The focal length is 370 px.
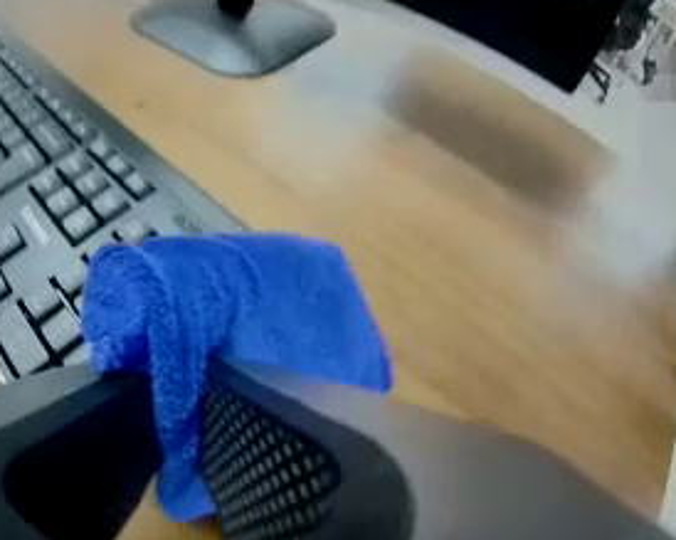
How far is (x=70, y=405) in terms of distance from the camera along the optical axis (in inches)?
2.58

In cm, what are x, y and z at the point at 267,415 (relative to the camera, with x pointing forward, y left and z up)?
(8.5, 1.4, -3.3)

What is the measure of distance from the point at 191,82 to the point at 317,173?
13.4 centimetres

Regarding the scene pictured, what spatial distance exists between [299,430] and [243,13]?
15.38 inches

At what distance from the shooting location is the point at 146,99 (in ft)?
0.775

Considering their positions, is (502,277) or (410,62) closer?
(502,277)

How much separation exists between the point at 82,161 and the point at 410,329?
0.208m

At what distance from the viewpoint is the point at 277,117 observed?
0.265m

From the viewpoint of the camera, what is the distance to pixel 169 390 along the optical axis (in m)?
0.101

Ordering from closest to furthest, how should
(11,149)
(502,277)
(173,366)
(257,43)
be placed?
(173,366) → (11,149) → (502,277) → (257,43)

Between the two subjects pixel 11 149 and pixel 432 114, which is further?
pixel 432 114

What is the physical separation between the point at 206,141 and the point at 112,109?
8.2 cm

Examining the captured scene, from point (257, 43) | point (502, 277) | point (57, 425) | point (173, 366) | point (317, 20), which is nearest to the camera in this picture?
point (57, 425)

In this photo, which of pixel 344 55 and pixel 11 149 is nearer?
pixel 11 149

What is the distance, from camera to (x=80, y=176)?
169 millimetres

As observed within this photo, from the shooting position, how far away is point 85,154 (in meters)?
0.176

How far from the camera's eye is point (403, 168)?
27.4 centimetres

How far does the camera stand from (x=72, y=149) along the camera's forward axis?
6.87 inches

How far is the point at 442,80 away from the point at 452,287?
0.768ft

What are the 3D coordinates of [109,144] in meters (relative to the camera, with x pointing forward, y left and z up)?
(0.185, 0.134, 0.073)

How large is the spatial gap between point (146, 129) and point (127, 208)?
88 mm

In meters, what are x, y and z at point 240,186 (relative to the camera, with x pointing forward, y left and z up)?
(0.223, 0.058, 0.051)

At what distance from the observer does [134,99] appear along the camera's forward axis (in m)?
0.233
